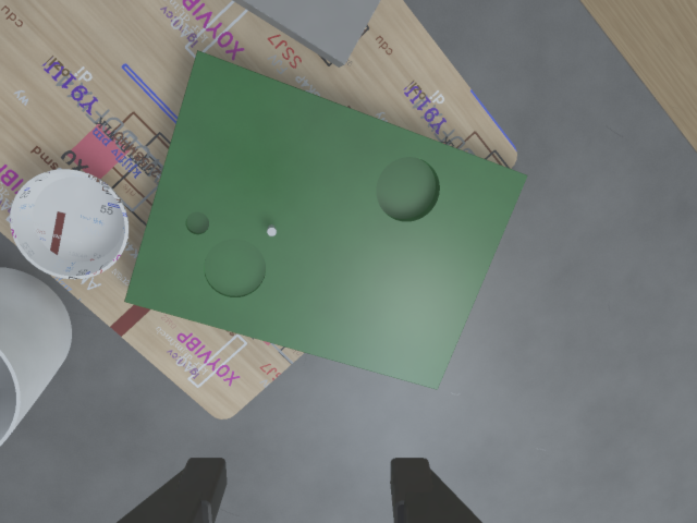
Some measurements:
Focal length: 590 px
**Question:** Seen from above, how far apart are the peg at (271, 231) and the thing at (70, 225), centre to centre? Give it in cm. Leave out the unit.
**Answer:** 11.8

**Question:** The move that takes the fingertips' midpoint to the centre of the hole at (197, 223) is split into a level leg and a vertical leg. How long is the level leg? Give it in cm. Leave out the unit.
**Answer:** 5.1

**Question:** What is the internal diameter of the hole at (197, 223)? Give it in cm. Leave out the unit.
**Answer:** 1.4

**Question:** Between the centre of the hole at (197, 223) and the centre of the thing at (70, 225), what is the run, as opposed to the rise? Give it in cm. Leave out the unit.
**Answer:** 7.3

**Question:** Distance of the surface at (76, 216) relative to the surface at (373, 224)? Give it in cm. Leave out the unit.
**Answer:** 18.3

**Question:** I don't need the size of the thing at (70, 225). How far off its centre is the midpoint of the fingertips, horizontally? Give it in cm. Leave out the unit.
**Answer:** 12.4

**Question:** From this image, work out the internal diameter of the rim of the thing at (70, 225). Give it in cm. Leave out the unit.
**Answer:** 6.2

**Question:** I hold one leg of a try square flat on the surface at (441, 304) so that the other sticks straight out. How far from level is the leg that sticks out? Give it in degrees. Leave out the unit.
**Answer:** 90

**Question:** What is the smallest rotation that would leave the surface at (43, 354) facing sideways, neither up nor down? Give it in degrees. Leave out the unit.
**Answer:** 0

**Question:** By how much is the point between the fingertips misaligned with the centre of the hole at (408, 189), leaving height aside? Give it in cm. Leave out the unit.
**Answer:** 8.5

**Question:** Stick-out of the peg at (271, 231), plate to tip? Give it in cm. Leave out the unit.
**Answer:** 0.9

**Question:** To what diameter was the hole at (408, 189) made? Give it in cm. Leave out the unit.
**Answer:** 4.1

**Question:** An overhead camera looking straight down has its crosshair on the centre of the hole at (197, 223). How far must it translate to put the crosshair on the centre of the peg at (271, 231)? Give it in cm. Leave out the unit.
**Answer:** 4.5

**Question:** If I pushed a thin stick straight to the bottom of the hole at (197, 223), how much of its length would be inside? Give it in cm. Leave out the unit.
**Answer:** 0.4

